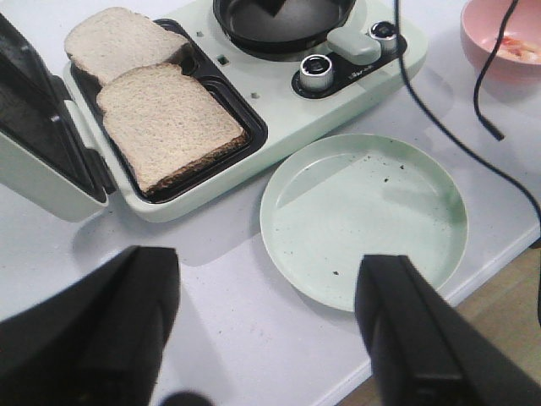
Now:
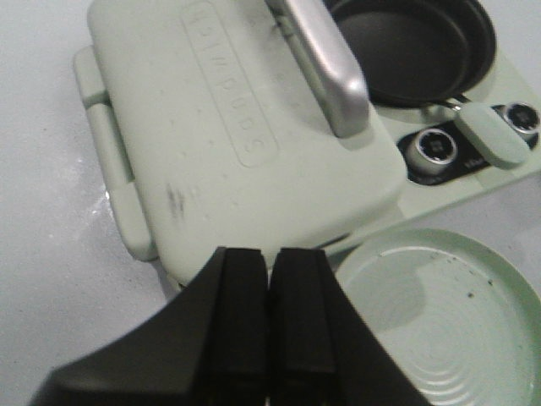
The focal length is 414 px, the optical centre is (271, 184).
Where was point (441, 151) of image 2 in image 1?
[322, 70]
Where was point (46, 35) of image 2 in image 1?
hidden
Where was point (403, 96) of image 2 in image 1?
[291, 42]
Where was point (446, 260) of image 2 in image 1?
[363, 160]
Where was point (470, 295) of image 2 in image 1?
[386, 180]
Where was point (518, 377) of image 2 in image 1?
[438, 229]
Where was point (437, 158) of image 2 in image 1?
[318, 74]
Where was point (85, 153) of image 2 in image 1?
hidden
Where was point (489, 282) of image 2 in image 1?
[401, 167]
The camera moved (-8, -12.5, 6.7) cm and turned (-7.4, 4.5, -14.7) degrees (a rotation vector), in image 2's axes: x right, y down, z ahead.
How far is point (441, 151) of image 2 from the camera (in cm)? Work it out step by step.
In image 1: (322, 70)
Lens distortion: small
With the camera's turn undone = (322, 70) rotated by (7.4, -4.5, 14.7) degrees = (326, 25)
Shift in y = 25 - 151 = -126 px
Pixels from centre = 25 - 184 = -159 px
Depth = (focal length * move down - pixels from centre * move ahead) / shift = (414 * (-12.5) - (-159) * 6.7) / (-126) = (-5175 - (-1065.3)) / (-126) = -4109.7 / (-126) = 32.6 cm
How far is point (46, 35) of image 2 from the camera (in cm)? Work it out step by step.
In image 1: hidden, so can't triangulate
Depth ≈ 44.1 cm
